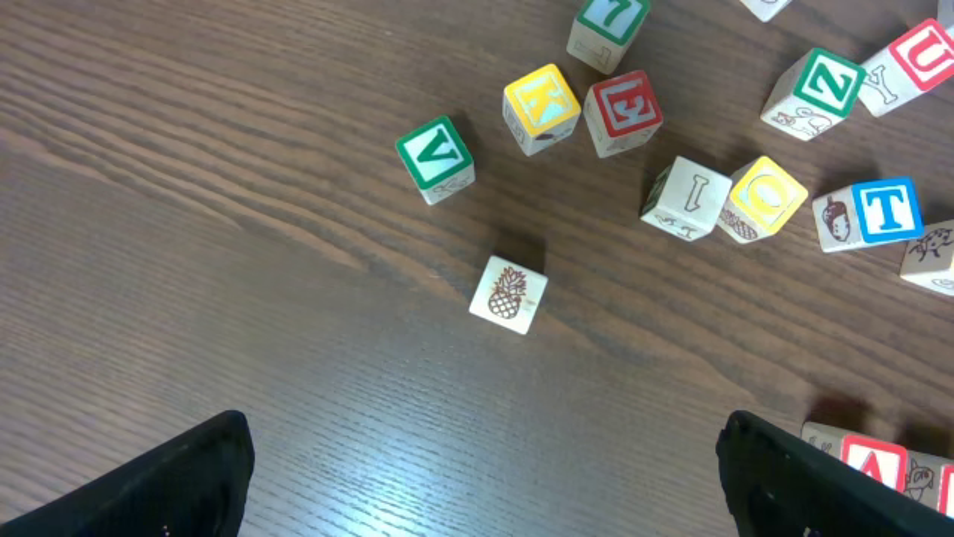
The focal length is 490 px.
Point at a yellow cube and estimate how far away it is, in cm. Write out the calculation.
Location: (766, 196)
Opposite edges: (736, 184), (782, 224)
Size in pixels = √((782 - 736)² + (224 - 184)²) = 61 px
Actual size ≈ 2.9 cm
Distance from the camera = focal length · actual size / size in pixels = 490 · 2.9 / 61 = 23.3 cm
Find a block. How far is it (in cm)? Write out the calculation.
Location: (541, 106)
Opposite edges: (510, 126), (571, 92)
Size in pixels = √((571 - 510)² + (126 - 92)²) = 70 px
Actual size ≈ 3.5 cm
Distance from the camera = focal length · actual size / size in pixels = 490 · 3.5 / 70 = 24.5 cm
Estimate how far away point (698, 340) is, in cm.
25.8
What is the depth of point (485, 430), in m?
0.255
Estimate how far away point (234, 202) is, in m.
0.272
